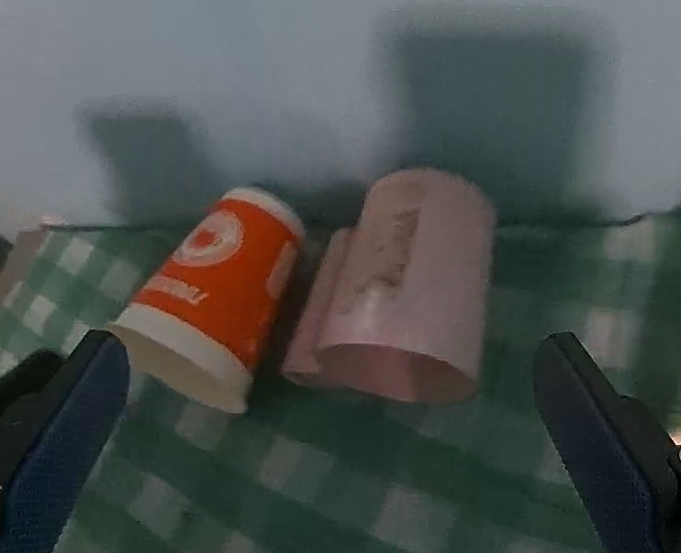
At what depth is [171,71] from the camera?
274 mm

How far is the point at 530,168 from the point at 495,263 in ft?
0.184

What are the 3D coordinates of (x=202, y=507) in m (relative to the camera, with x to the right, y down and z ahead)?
(-0.075, 0.131, 0.292)

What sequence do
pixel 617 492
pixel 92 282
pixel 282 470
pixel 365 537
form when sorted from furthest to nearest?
pixel 92 282 > pixel 282 470 > pixel 365 537 > pixel 617 492

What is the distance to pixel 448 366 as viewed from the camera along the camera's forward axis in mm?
227

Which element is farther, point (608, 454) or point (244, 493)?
point (244, 493)

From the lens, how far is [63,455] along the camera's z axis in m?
0.084

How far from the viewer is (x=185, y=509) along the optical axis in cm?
29.4

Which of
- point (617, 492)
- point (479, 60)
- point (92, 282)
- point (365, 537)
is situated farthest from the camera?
point (92, 282)

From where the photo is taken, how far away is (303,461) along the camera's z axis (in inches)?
11.23

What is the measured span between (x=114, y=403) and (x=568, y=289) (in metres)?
0.235

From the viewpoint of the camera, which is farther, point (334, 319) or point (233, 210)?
point (233, 210)

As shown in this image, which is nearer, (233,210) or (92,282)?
(233,210)

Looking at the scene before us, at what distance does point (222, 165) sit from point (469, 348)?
0.192 m

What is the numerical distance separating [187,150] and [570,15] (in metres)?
0.236

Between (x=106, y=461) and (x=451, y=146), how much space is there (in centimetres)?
28.2

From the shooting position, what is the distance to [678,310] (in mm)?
243

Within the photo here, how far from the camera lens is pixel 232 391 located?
0.904ft

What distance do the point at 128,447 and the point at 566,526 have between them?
255 millimetres

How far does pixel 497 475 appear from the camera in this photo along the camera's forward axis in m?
0.245

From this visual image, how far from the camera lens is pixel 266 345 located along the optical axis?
0.330 meters

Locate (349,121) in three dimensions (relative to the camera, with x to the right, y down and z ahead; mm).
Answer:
(4, -77, 277)

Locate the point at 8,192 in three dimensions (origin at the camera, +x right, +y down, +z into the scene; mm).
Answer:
(-322, -72, 479)
